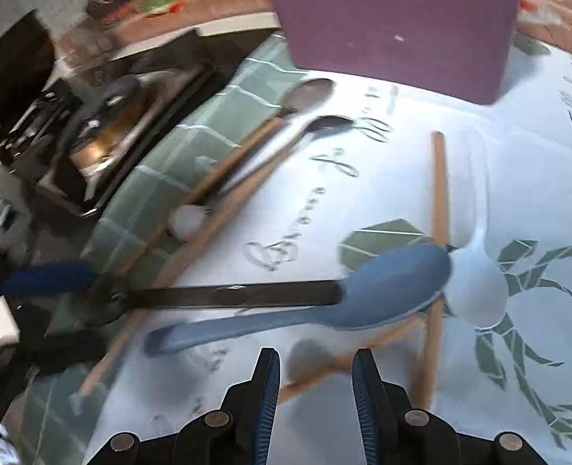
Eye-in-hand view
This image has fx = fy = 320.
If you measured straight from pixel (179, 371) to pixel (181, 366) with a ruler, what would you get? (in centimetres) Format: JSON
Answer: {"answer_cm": 0.3}
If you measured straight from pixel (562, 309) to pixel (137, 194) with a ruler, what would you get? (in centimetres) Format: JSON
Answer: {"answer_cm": 27.0}
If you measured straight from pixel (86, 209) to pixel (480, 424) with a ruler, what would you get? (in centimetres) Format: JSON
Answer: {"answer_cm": 31.0}
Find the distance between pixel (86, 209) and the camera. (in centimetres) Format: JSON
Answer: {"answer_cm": 24.1}
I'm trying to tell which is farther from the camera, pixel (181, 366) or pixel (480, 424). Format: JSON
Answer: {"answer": "pixel (181, 366)"}
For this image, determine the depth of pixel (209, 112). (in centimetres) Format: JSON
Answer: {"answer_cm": 23.2}
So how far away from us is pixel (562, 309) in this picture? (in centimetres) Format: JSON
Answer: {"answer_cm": 10.9}
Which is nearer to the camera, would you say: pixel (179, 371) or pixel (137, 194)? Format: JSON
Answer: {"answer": "pixel (179, 371)"}
